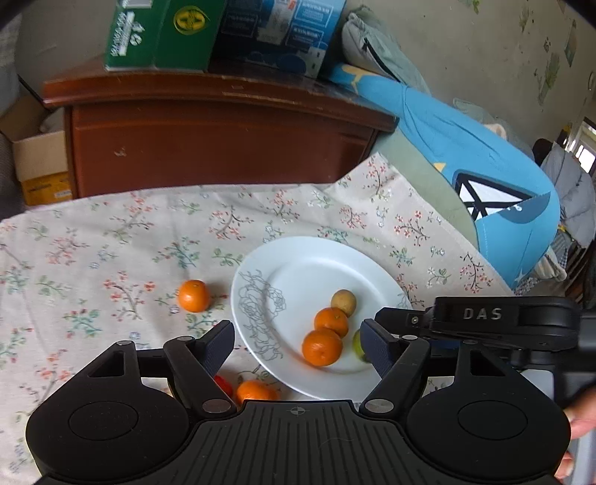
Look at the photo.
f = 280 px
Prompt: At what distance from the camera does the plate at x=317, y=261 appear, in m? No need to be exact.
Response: 0.33 metres

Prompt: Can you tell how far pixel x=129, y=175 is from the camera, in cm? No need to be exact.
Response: 29 centimetres

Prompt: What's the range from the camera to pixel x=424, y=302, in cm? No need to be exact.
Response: 35 centimetres

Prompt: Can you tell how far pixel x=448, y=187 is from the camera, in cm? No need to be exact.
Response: 34 centimetres

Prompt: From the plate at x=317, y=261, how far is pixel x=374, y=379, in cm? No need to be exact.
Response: 15 centimetres

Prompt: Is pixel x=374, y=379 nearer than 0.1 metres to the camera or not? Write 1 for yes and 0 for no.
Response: 0

